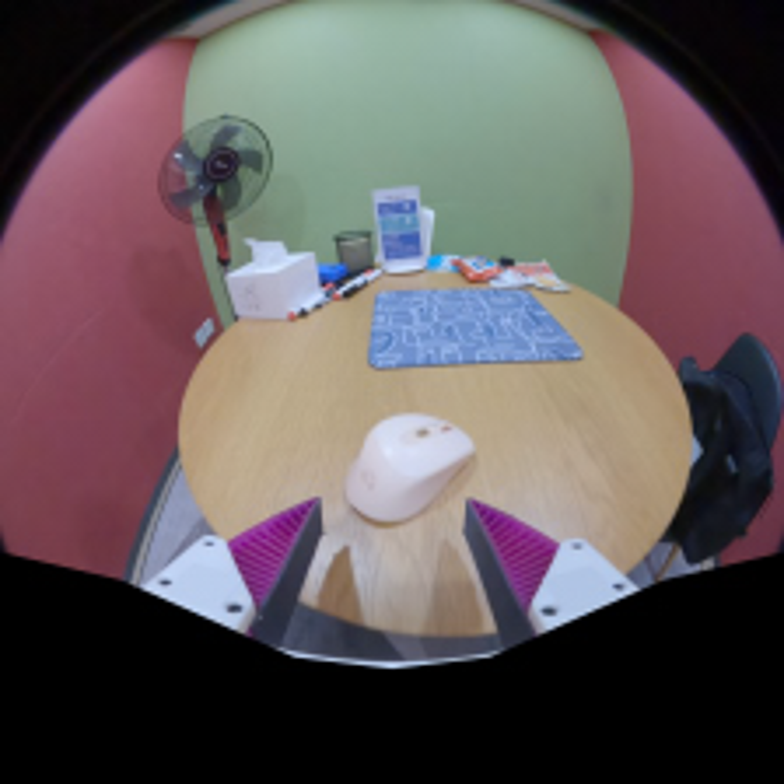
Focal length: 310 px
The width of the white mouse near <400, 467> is 7.0 centimeters.
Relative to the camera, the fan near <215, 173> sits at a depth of 67.4 centimeters.
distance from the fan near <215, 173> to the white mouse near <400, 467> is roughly 107.8 centimeters
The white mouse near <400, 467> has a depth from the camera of 21.5 centimeters.
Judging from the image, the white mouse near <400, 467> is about 9.9 centimeters long.
